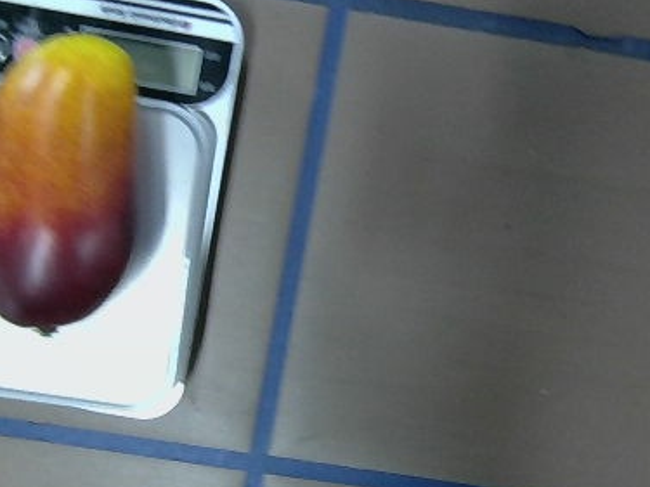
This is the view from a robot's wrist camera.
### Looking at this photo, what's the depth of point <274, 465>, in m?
It's about 0.423 meters away.

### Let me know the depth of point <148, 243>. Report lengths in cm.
Roughly 37.6 centimeters from the viewpoint.

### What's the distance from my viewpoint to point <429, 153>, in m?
Depth: 0.398 meters.

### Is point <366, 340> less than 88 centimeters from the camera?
Yes.

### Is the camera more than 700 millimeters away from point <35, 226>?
No.

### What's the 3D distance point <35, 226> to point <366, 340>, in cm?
Roughly 17.0 centimeters in a straight line.

